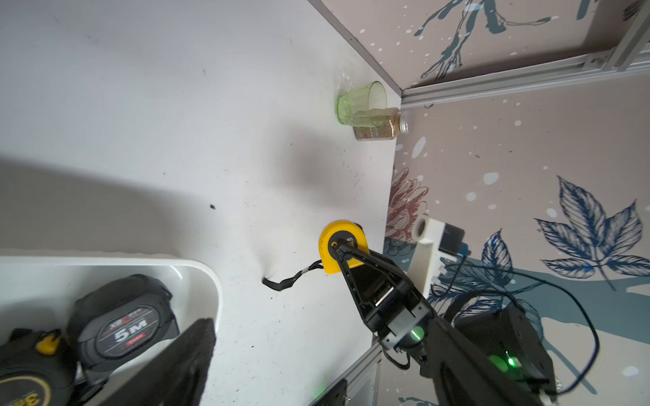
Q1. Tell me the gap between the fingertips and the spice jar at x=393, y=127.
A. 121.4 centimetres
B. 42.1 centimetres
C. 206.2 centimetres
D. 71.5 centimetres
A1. B

